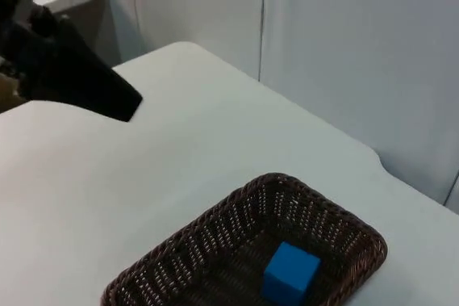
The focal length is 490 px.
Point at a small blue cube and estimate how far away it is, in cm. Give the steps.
Location: (290, 270)
Opposite edges: (275, 303), (300, 249)
Apparent span = sqrt((300 - 275)**2 + (303 - 249)**2) = 60 px
Physical span ~ 7.0 cm
Distance = focal length * physical span / apparent span = 490 * 7.0 / 60 = 57.2 cm
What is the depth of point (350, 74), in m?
0.775
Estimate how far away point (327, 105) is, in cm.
84.5
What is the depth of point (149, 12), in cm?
110.3
